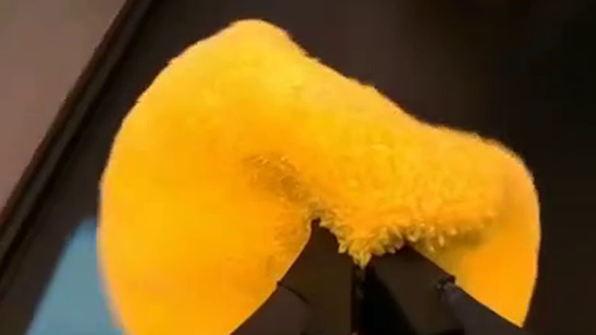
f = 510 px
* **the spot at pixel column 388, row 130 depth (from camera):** 0.103 metres
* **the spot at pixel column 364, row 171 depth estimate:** 0.096 metres
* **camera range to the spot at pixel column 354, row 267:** 0.084 metres
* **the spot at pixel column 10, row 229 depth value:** 0.389 metres
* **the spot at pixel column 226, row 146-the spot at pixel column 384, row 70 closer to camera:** the spot at pixel column 226, row 146
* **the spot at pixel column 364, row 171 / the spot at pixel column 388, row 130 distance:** 0.012 metres
